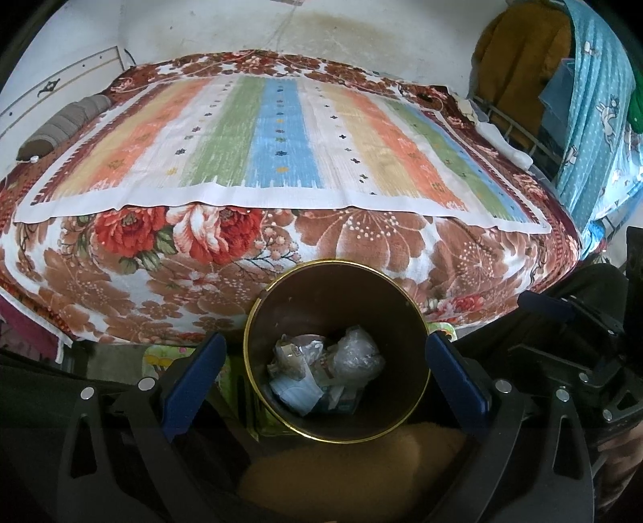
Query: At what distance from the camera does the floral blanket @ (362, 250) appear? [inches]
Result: 13.7 in.
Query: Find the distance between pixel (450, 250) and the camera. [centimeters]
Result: Maybe 38.4 cm.
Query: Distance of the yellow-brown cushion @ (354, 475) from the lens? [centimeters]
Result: Roughly 21.5 cm.
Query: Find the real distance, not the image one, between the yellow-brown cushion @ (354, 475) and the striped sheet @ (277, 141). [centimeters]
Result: roughly 56.0 cm
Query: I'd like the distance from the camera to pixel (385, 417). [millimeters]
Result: 277 mm, roughly.
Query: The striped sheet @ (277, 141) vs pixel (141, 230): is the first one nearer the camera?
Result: No
